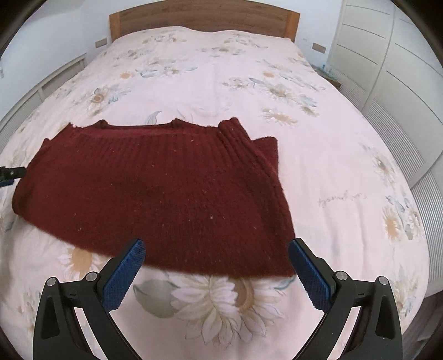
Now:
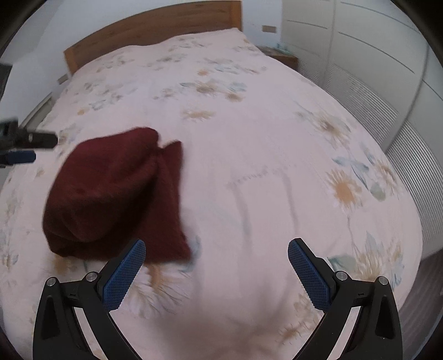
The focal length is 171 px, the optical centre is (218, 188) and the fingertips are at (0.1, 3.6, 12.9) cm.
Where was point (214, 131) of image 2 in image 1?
[301, 141]
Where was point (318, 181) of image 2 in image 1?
[378, 214]
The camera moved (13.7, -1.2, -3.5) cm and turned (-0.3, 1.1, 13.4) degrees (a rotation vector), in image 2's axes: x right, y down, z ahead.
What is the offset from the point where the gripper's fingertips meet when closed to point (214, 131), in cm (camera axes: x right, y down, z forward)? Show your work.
In image 1: (301, 141)
Lens distortion: too large to triangulate
Depth ≈ 33.8 cm
Right of the camera ≈ -0.9 cm
Down from the camera ≈ -11.7 cm
Offset = (right, down, depth) - fingertips = (-0.9, -11.7, 33.8) - (0.1, 3.6, 12.9) = (-1.0, -15.3, 20.9) cm
Between the fingers? no
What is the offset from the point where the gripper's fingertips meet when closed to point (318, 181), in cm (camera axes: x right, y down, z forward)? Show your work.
In image 1: (378, 214)
Lens distortion: too large to triangulate
Depth ≈ 26.1 cm
Right of the camera ≈ 17.3 cm
Down from the camera ≈ -1.2 cm
Offset = (right, down, depth) - fingertips = (17.3, -1.2, 26.1) - (0.1, 3.6, 12.9) = (17.2, -4.8, 13.2) cm
Between the fingers? no
